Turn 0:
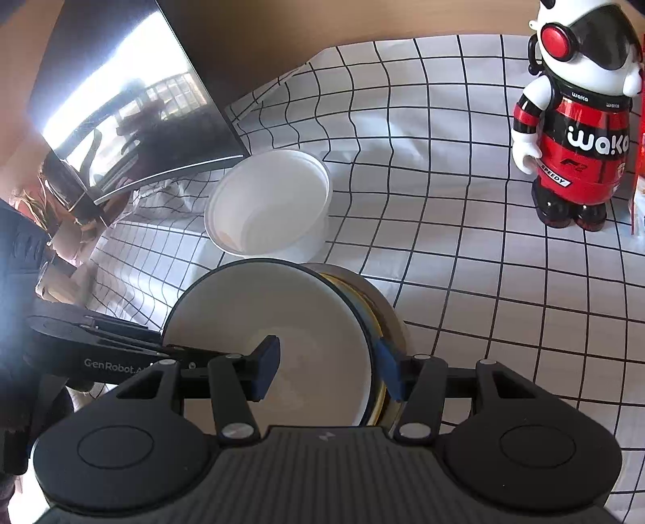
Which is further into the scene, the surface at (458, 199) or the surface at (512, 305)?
The surface at (458, 199).
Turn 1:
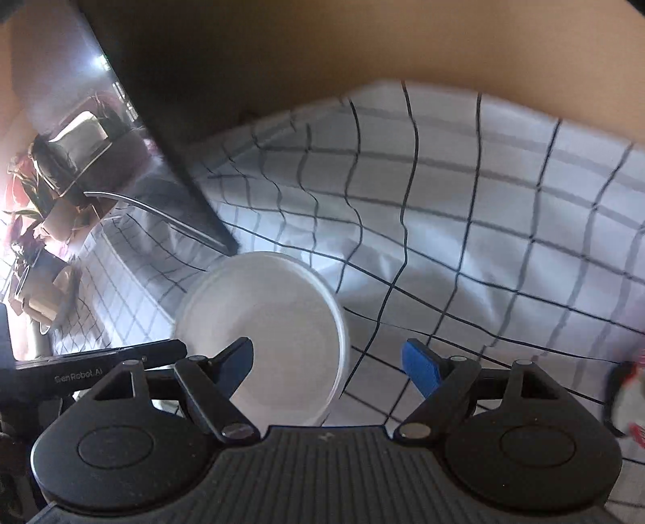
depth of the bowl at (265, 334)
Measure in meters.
0.239 metres.
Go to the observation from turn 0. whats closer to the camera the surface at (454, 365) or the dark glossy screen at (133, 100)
The surface at (454, 365).
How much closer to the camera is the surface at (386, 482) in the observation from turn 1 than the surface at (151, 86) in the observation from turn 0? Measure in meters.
0.256 metres.
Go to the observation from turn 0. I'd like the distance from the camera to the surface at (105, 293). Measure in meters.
0.549 metres.
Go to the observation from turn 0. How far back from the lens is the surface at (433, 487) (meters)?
0.040 metres.
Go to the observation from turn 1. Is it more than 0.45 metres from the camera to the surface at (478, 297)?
No.
